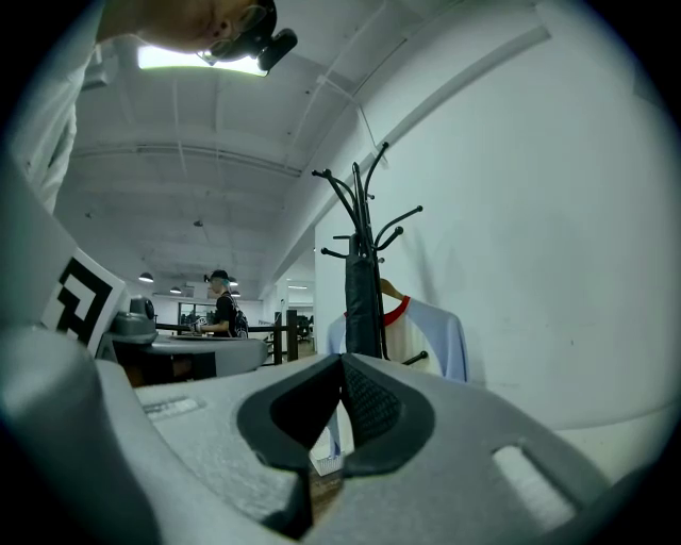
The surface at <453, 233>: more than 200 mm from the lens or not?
Yes
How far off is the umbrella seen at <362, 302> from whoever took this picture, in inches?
15.0
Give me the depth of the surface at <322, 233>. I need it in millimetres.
1618
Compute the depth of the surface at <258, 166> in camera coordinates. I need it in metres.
2.248
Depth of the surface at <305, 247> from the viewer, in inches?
97.3
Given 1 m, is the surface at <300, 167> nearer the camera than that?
No
